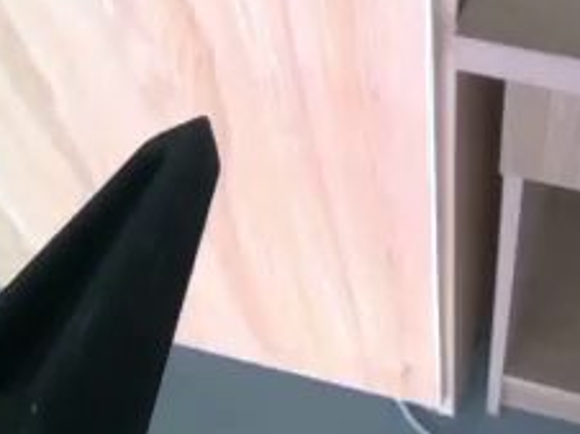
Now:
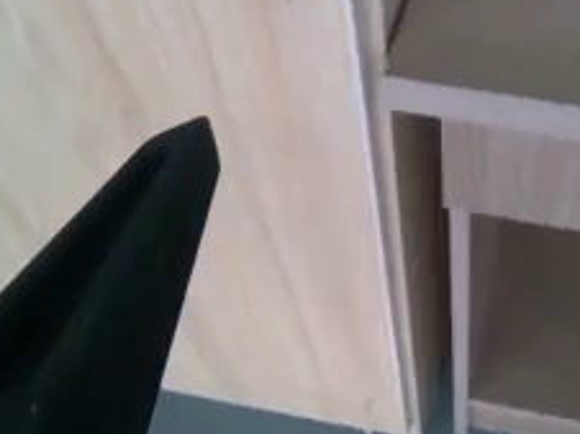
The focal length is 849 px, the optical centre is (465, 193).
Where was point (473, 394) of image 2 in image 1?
[508, 370]
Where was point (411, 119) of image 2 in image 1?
[476, 80]
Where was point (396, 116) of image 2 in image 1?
[461, 76]
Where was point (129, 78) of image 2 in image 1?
[204, 29]
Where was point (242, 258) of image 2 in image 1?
[296, 217]
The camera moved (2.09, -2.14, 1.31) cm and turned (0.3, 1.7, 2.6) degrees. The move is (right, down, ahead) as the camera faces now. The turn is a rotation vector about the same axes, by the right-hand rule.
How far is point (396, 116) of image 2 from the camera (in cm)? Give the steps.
Same point in image 1: (461, 76)
Lens distortion: small
Without the rotation = (461, 76) rotated by (-0.3, -1.7, -2.6) degrees = (431, 81)
Disparity in x = 431 - 396 = 35 px
Pixels from centre = 431 - 465 = -34 px
Depth = (focal length × move right - pixels from centre × move ahead) / disparity = (849 × 2.09 - (-34) × 1.31) / 35 = (1774.41 - (-44.54)) / 35 = 1818.95 / 35 = 52.0 cm
